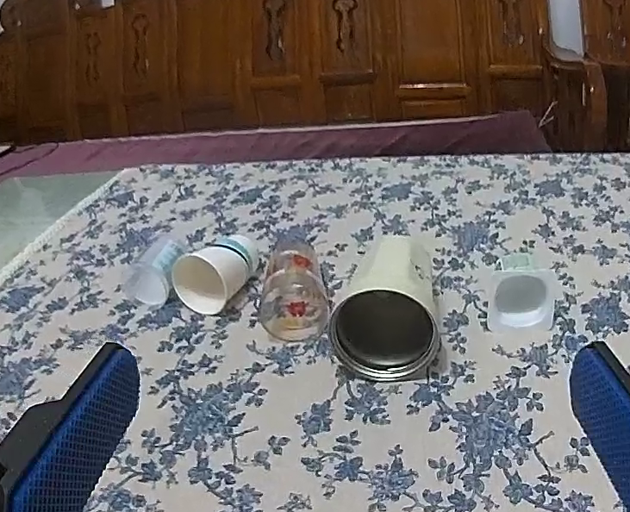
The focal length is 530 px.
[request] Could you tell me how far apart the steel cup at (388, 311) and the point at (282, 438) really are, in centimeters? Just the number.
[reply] 14.3
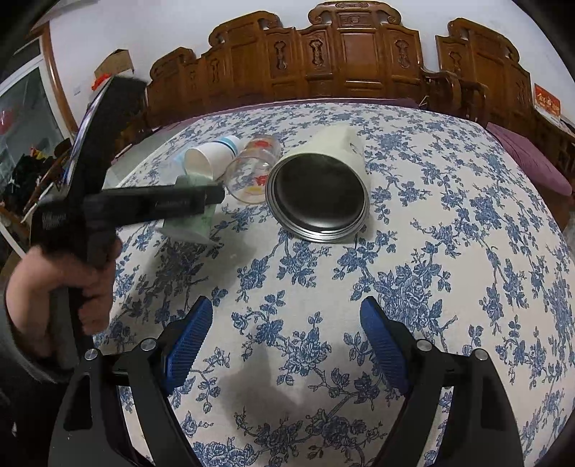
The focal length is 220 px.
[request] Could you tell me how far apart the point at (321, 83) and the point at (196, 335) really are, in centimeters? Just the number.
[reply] 133.4
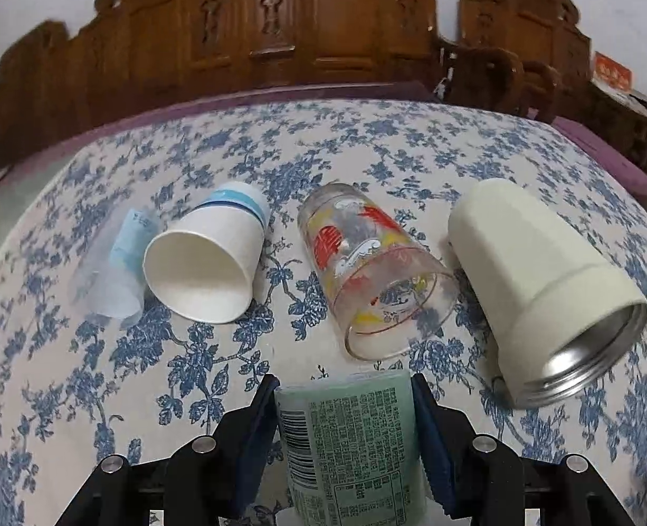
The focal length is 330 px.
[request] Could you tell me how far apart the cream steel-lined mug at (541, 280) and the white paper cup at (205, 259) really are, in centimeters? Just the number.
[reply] 17.2
